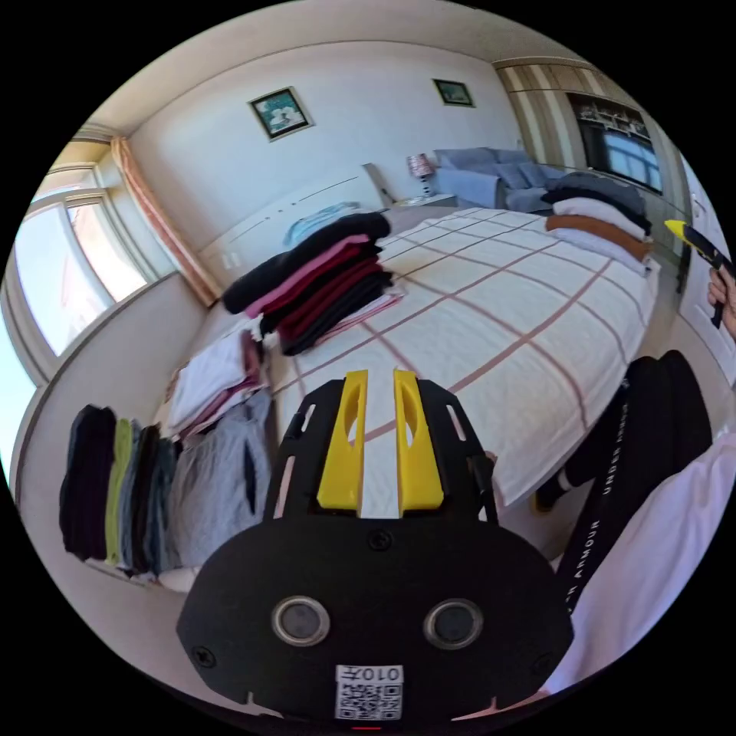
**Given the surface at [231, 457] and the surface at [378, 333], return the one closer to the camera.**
the surface at [231, 457]

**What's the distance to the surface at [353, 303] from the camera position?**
50.2cm

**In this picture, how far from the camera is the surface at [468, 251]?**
60.4cm

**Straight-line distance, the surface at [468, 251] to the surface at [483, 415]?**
60.1cm

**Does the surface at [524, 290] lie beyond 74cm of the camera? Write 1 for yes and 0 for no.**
0

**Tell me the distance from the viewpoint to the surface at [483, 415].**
27.1cm

